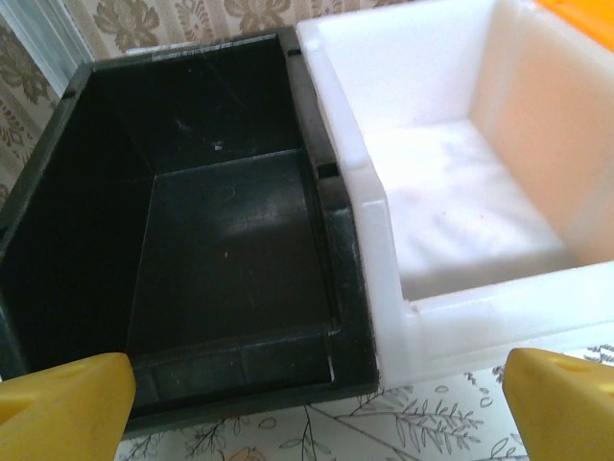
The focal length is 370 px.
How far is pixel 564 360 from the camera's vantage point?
8.2 cm

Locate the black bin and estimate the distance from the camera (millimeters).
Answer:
(221, 250), 211 millimeters

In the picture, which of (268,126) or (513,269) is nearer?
(513,269)

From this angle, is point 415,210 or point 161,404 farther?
point 415,210

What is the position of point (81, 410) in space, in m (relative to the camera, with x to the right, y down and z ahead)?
(-0.046, 0.036, 0.075)

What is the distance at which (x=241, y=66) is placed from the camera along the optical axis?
0.210 m

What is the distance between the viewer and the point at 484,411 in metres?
0.144

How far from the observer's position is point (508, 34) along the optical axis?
7.77 inches

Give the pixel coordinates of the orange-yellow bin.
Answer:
(585, 10)

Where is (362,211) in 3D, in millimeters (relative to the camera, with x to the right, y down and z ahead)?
(16, -6, 113)

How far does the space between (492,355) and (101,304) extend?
6.40 inches

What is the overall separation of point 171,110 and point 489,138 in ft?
0.650

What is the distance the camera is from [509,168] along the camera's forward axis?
220mm

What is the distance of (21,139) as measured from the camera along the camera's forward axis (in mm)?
357

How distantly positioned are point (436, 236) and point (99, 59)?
420mm

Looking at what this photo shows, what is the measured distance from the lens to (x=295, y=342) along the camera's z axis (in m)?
0.121

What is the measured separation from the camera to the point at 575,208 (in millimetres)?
176

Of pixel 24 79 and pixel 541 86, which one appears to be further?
pixel 24 79

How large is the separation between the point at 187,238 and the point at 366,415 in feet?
0.448
